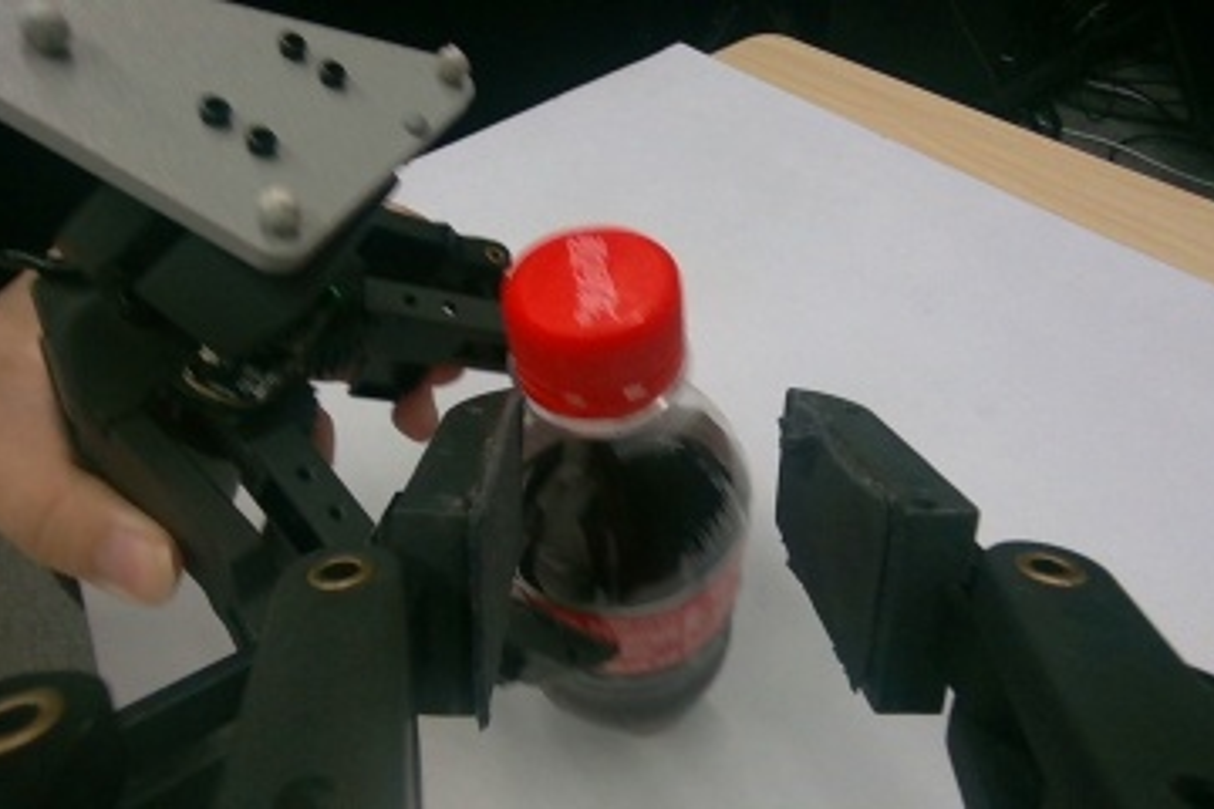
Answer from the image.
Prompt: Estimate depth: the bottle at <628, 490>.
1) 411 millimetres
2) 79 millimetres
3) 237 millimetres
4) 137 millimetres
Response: 4) 137 millimetres

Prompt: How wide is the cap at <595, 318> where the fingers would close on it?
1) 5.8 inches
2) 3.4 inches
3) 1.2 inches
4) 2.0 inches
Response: 3) 1.2 inches

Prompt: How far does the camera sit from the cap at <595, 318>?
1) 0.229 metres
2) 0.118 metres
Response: 2) 0.118 metres

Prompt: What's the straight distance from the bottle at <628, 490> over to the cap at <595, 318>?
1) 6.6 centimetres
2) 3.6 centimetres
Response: 2) 3.6 centimetres

